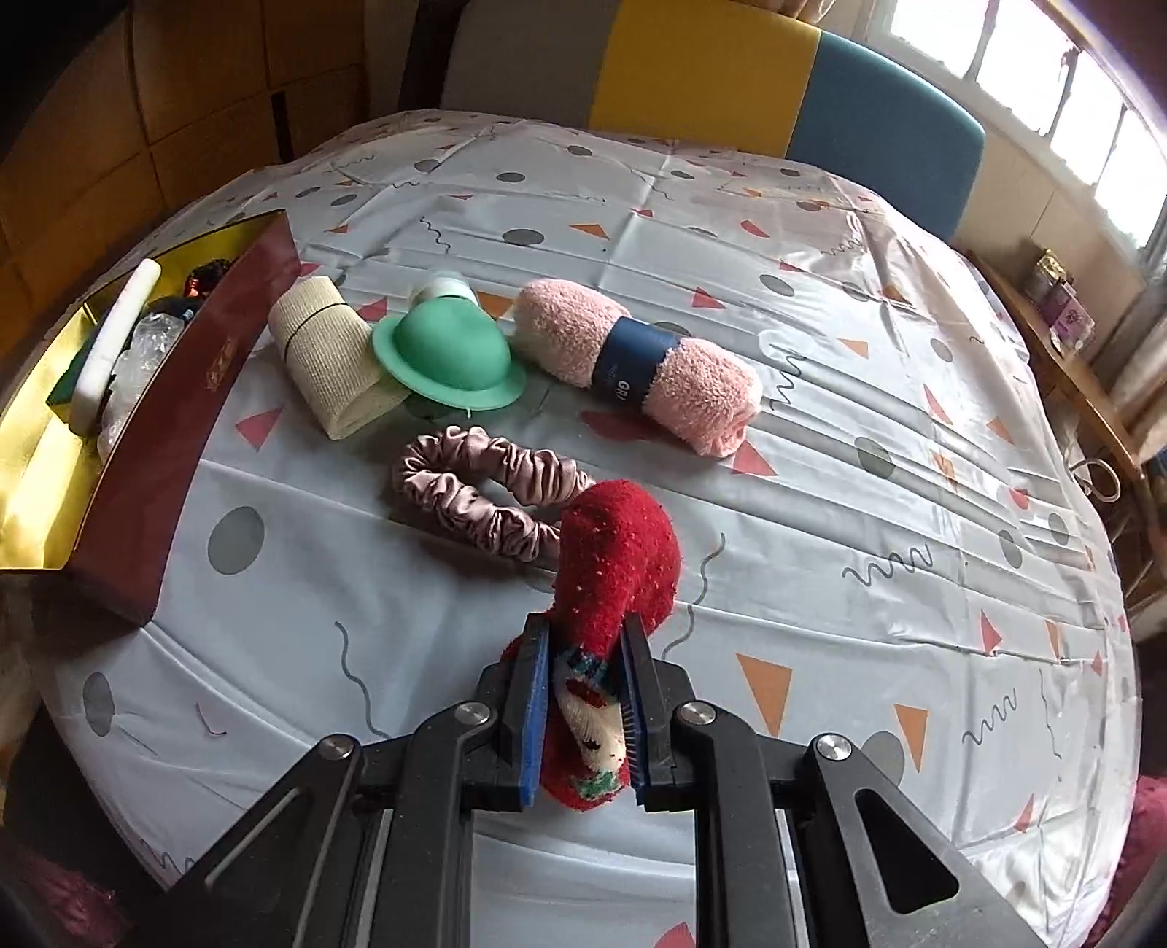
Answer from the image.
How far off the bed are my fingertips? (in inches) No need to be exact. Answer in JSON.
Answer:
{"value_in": 1}
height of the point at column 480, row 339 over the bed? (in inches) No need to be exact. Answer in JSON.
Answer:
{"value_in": 1}
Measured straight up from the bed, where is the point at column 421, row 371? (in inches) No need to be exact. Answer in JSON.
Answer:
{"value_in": 1}
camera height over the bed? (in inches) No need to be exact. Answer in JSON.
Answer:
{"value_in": 6}
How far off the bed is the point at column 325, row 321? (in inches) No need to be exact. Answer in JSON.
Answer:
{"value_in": 1}
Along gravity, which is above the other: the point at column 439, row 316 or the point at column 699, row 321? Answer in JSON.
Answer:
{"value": "point at column 439, row 316"}
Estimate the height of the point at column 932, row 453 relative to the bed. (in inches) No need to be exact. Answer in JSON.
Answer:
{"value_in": 0}
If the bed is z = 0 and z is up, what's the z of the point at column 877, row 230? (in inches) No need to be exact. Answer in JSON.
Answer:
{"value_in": 2}
